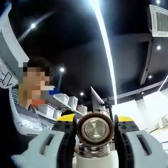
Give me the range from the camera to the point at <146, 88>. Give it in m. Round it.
3.19 m
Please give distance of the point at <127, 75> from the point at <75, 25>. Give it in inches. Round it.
107 in
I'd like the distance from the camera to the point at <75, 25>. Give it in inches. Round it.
57 in
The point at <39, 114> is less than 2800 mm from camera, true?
Yes
